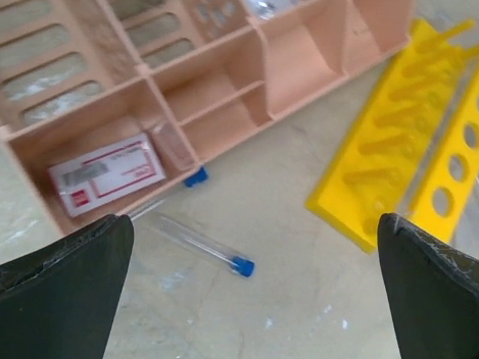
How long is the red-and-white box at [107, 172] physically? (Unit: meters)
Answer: 0.069 m
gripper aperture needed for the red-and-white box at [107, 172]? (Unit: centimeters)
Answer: 3.6 cm
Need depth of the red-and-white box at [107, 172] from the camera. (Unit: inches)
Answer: 11.9 in
